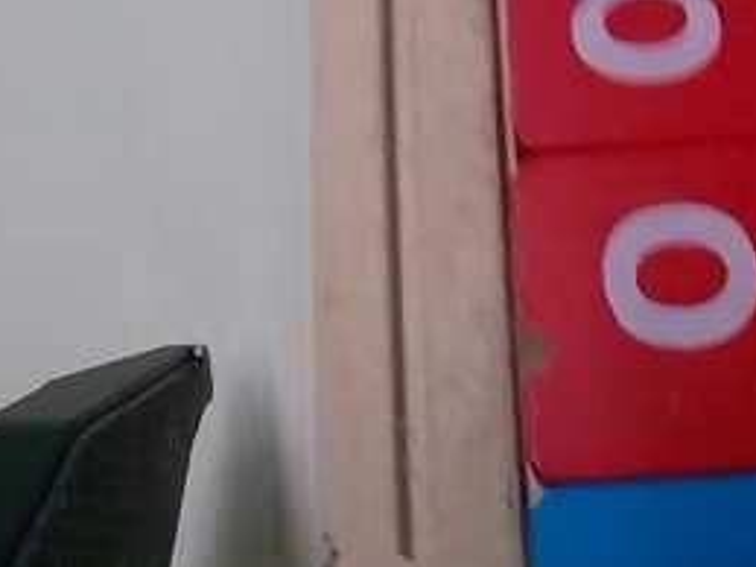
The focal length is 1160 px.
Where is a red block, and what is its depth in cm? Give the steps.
Location: (693, 346)
Edge pixels: (683, 146), (703, 473)
Size in pixels = √((703 − 683)² + (473 − 146)²) = 328 px
Actual size ≈ 2.9 cm
Distance = focal length × actual size ÷ size in pixels = 1160 × 2.9 ÷ 328 = 10.3 cm
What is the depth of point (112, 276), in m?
0.123
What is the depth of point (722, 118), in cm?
10.6
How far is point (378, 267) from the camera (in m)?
0.109
